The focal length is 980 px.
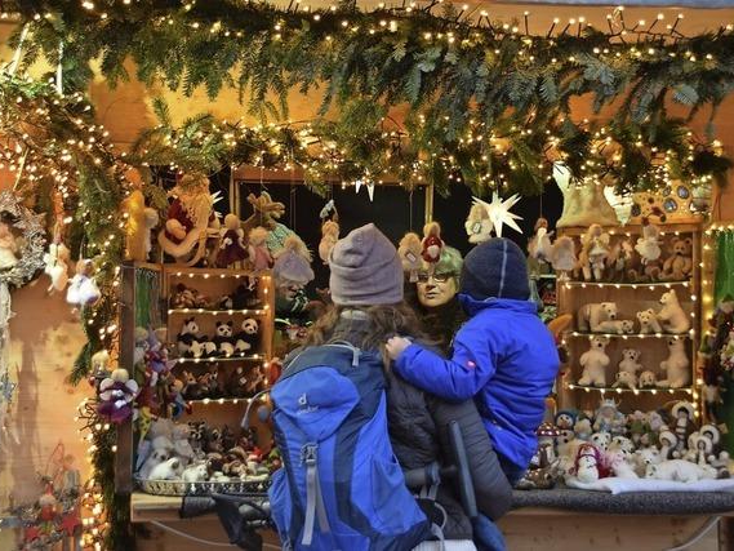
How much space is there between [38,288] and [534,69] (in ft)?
8.10

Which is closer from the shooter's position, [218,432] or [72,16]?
[72,16]

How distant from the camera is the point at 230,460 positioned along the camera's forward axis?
463 cm

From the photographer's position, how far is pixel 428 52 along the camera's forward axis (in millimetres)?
3678

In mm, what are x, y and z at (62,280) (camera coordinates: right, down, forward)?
(-1350, 23, 4324)

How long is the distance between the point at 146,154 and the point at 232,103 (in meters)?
0.80

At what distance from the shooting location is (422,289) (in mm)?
5153

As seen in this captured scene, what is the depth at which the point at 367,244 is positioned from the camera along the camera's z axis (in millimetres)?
2744

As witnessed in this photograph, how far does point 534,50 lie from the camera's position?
379 centimetres

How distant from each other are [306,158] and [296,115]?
1.18 ft

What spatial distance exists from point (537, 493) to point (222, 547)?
1483 mm

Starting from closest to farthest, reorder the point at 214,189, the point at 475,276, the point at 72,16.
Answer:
the point at 475,276 < the point at 72,16 < the point at 214,189

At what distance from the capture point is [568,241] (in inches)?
209

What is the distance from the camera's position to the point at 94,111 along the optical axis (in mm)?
4388

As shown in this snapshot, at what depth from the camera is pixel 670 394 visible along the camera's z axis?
554 centimetres

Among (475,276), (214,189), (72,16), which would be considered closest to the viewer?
(475,276)

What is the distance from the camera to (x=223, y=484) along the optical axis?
14.1 feet

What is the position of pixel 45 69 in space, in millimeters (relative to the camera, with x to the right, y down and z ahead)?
(-1504, -967, 4564)

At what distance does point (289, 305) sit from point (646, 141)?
6.85 feet

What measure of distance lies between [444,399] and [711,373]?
9.61 feet

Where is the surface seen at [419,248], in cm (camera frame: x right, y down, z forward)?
(27, -14, 509)

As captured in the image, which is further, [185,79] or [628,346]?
[628,346]

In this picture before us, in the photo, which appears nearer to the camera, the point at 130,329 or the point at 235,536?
the point at 235,536
